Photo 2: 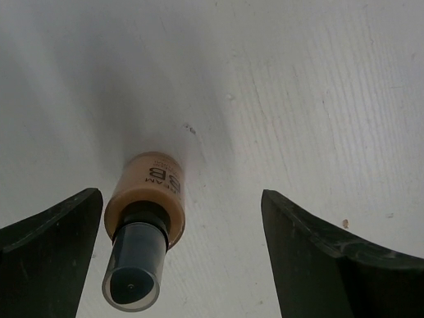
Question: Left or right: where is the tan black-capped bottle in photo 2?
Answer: left

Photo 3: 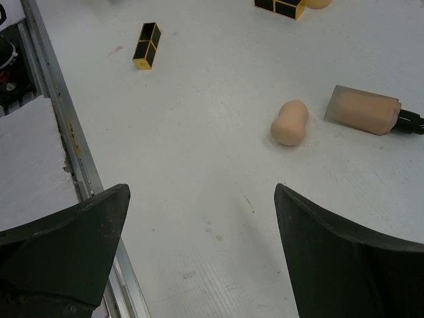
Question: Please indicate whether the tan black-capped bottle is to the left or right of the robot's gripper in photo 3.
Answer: right

